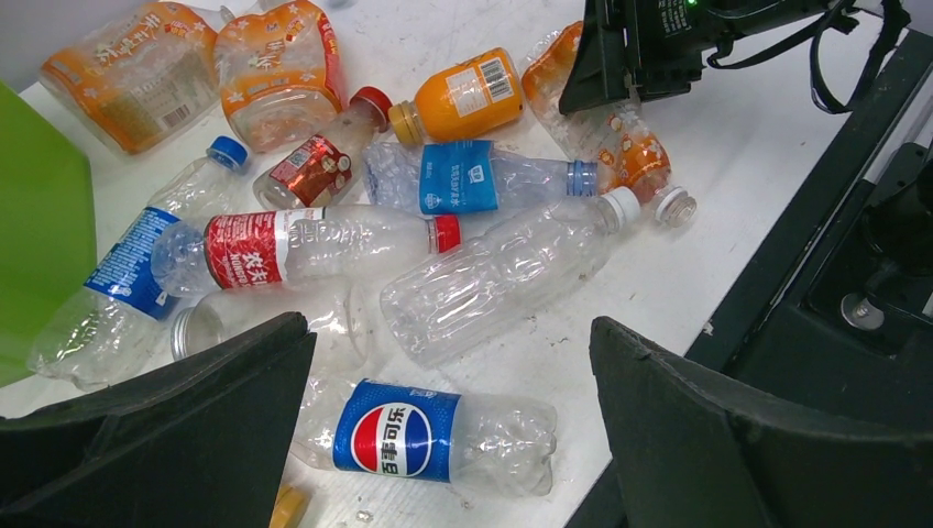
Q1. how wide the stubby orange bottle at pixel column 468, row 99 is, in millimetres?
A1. Looks like 60 millimetres.

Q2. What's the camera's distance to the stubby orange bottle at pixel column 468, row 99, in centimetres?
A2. The stubby orange bottle at pixel column 468, row 99 sits about 40.6 centimetres away.

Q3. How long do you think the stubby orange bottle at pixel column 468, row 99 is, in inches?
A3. I make the stubby orange bottle at pixel column 468, row 99 about 4.6 inches.

